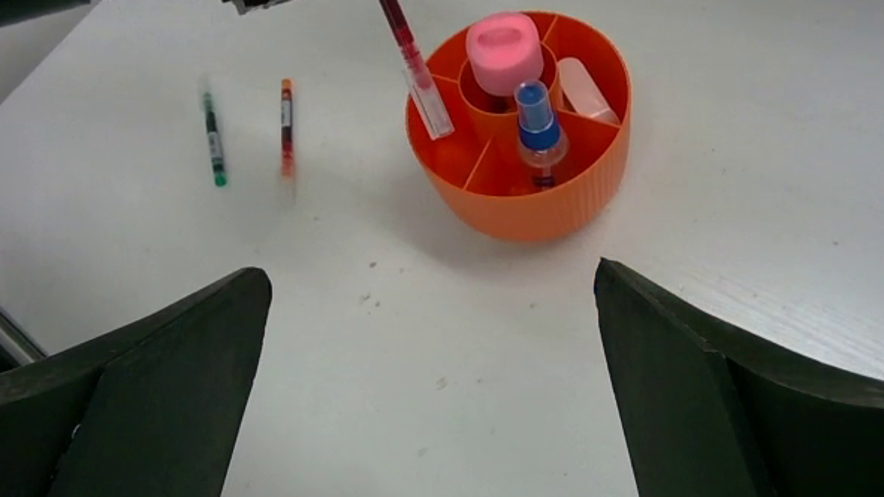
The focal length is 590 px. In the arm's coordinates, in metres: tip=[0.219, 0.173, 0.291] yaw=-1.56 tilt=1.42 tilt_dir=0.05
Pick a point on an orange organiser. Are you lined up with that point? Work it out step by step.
Orange organiser: pixel (489, 192)
Spot straight below the gripper: (548, 442)
Error right in the picture ~ -0.017 m
Error up in the picture ~ 0.141 m
Picture right, in the arm's axes = (cos(yaw), sin(yaw)) = (cos(-1.56), sin(-1.56)) = (0.011, -1.000)
Picture up, in the arm's axes = (-sin(yaw), cos(yaw)) = (1.000, 0.011)
Move = error right * picture right + error up * picture up = -0.017 * (0.011, -1.000) + 0.141 * (1.000, 0.011) = (0.141, 0.019) m
Target = tip + move = (0.219, 0.173) + (0.141, 0.019) = (0.360, 0.192) m
Distance to move = sqrt(0.141**2 + 0.019**2) = 0.142 m
Lined up (within 0.02 m)? 0.142 >= 0.02, so no
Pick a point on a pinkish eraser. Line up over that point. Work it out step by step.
Pinkish eraser: pixel (503, 45)
Spot straight below the gripper: (548, 442)
Error right in the picture ~ 0.009 m, after correcting for the viewing angle (in raw pixels, the point is left of the landing spot)
Error up in the picture ~ 0.183 m
Picture right, in the arm's axes = (cos(yaw), sin(yaw)) = (cos(-1.56), sin(-1.56)) = (0.011, -1.000)
Picture up, in the arm's axes = (-sin(yaw), cos(yaw)) = (1.000, 0.011)
Move = error right * picture right + error up * picture up = 0.009 * (0.011, -1.000) + 0.183 * (1.000, 0.011) = (0.183, -0.007) m
Target = tip + move = (0.219, 0.173) + (0.183, -0.007) = (0.402, 0.166) m
Distance to move = sqrt(0.183**2 + (-0.007)**2) = 0.183 m
Already lined up (within 0.02 m)? 0.183 >= 0.02, so no
